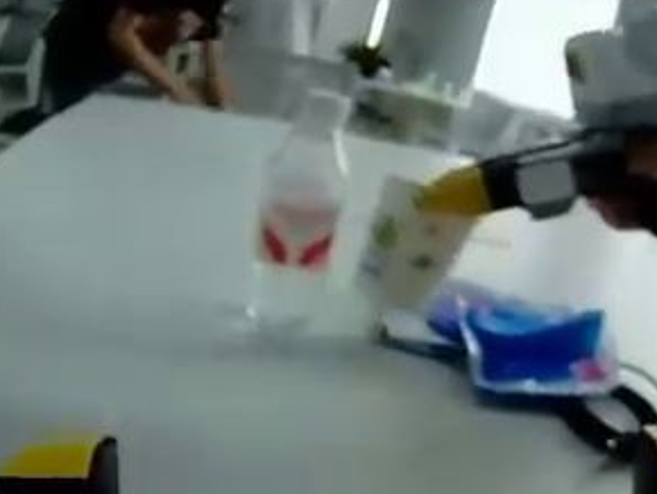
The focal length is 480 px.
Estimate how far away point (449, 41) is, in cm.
490.5
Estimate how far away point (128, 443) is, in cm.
22.0
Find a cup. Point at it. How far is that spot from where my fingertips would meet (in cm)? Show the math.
Where the fingertips would meet: at (352, 422), depth ≈ 12.4 cm
Cup: at (413, 245), depth ≈ 31.1 cm
Forward = object depth - fingertip depth = 31.1 - 12.4 = 18.7 cm
Right of the fingertips ≈ 3.6 cm
Down from the fingertips ≈ -4.4 cm
Distance = sqrt(forward^2 + right^2 + down^2) = sqrt(18.7^2 + 3.6^2 + (-4.4)^2) = 19.5 cm
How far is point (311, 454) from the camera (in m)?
0.254
